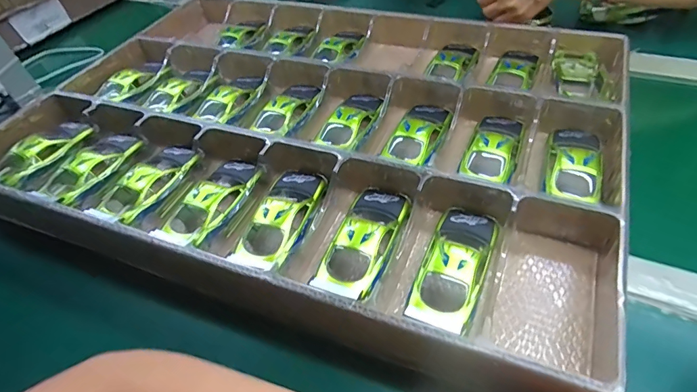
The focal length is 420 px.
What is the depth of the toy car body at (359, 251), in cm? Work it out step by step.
Opposite edges: (391, 193), (336, 294)
Real size ≈ 10.0 cm
Size in the image = √((391 − 336)² + (294 − 193)²) = 115 px
Distance from the camera = focal length × real size ÷ size in the image = 420 × 10.0 ÷ 115 = 36.5 cm
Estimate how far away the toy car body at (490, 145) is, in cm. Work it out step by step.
Opposite edges: (499, 117), (483, 179)
Real size ≈ 6.5 cm
Size in the image = √((499 − 483)² + (179 − 117)²) = 64 px
Distance from the camera = focal length × real size ÷ size in the image = 420 × 6.5 ÷ 64 = 42.7 cm
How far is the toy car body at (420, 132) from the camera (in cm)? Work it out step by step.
Opposite edges: (435, 106), (401, 160)
Real size ≈ 6.9 cm
Size in the image = √((435 − 401)² + (160 − 106)²) = 64 px
Distance from the camera = focal length × real size ÷ size in the image = 420 × 6.9 ÷ 64 = 45.3 cm
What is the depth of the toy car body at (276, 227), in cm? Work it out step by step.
Opposite edges: (309, 174), (253, 267)
Real size ≈ 9.9 cm
Size in the image = √((309 − 253)² + (267 − 174)²) = 109 px
Distance from the camera = focal length × real size ÷ size in the image = 420 × 9.9 ÷ 109 = 38.1 cm
